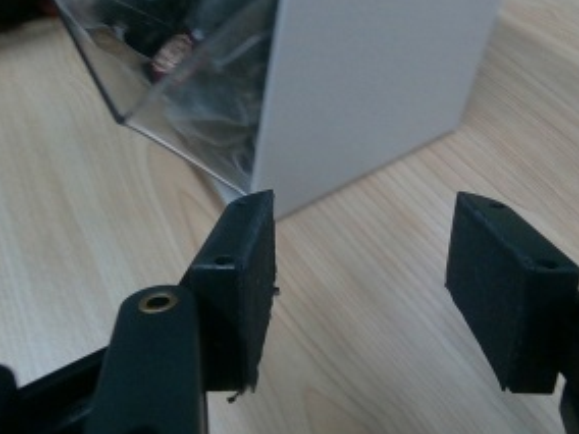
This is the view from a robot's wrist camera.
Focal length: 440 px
<question>What's the as-the-crow-flies distance from the box near (363, 78) to the point at (76, 210), in metres?</question>
<answer>0.144 m.</answer>
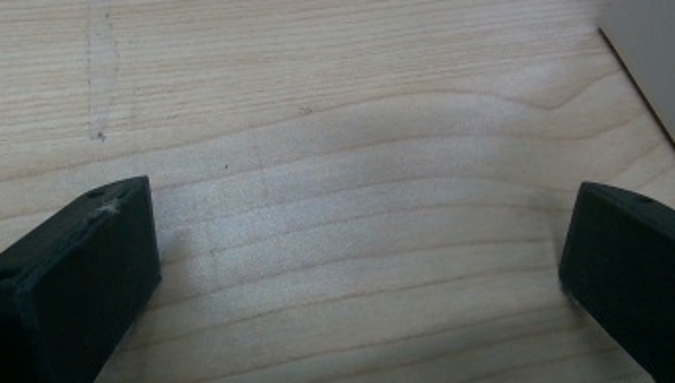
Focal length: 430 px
<question>What's the as-the-crow-flies distance from the point at (67, 185) to the point at (269, 177), in metres?</question>
<answer>0.063 m.</answer>
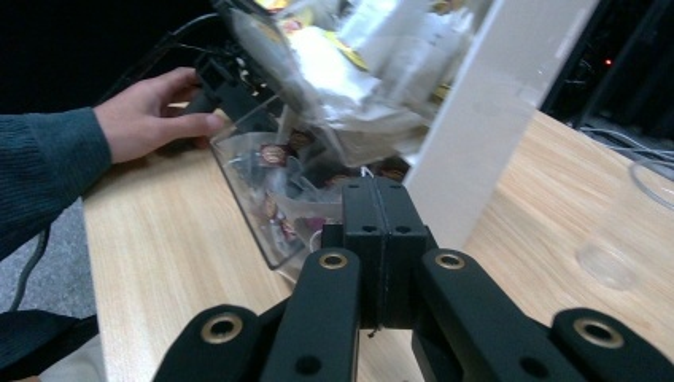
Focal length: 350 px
<question>What's the as-the-crow-flies distance from the point at (177, 199) to the point at (29, 223), in metres?</question>
<answer>0.109 m.</answer>
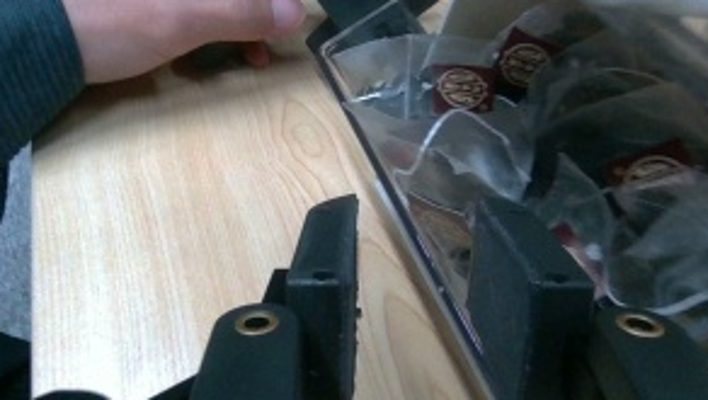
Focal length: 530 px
<question>What's the as-the-crow-flies distance from the point at (527, 241) to the point at (398, 236), in metres?</question>
<answer>0.138 m.</answer>
